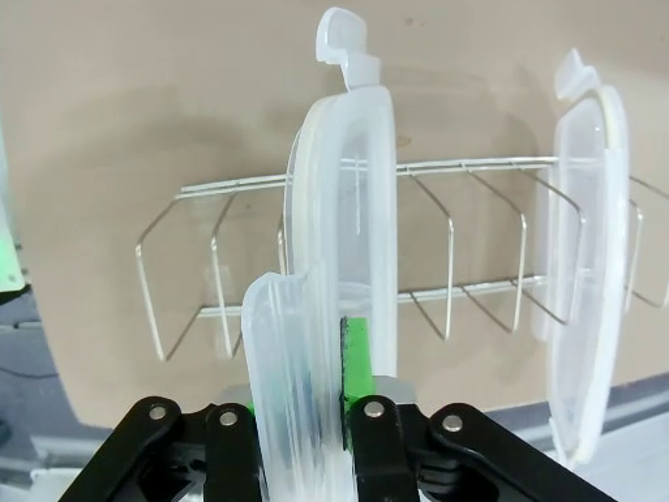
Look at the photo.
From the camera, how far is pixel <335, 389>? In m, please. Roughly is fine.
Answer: 0.12 m
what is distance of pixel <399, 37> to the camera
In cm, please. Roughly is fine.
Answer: 28 cm
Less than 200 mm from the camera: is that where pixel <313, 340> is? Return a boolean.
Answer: true
